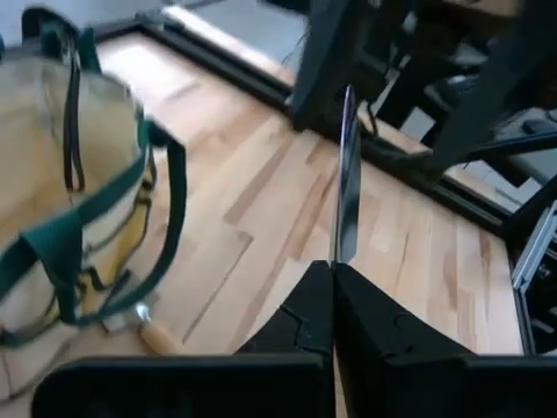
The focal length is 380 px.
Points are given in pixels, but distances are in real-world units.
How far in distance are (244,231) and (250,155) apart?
14.4cm

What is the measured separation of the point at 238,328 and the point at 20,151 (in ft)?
0.771

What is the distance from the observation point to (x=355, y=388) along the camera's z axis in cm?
7.8

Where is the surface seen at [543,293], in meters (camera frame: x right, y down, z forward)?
(0.507, 0.161, 0.687)

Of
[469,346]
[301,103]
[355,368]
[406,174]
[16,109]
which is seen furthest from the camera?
[406,174]

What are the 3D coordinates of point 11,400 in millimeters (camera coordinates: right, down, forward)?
(-187, 134, 268)

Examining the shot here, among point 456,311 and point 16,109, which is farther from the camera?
point 456,311

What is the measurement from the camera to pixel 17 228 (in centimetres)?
32.9

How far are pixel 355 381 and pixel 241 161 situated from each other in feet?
1.526

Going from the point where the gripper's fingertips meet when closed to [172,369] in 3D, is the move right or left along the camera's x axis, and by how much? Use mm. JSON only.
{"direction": "left", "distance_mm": 25}

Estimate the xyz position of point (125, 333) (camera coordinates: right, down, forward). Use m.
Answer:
(-0.129, 0.106, 0.324)

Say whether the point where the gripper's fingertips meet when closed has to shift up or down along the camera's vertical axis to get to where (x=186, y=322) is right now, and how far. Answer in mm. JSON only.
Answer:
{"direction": "down", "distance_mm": 84}

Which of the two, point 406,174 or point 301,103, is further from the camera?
point 406,174

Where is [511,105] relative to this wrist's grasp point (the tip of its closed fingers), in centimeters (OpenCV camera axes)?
(6.2, -5.5, 1.2)

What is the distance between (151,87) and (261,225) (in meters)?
0.282

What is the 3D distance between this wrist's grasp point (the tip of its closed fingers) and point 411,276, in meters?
0.420

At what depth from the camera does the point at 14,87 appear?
27.7 centimetres

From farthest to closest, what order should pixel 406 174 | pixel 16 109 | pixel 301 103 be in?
1. pixel 406 174
2. pixel 16 109
3. pixel 301 103

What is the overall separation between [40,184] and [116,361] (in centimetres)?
34.9

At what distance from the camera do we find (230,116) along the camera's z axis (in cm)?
59.0

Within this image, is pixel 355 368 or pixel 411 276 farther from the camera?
pixel 411 276

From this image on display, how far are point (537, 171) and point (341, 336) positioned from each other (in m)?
0.830

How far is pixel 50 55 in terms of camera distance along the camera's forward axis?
11.21 inches

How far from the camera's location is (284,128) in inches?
24.75

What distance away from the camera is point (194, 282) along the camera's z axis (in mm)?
380

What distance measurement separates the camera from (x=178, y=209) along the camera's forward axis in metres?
0.276

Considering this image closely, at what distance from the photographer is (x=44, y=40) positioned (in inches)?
11.07
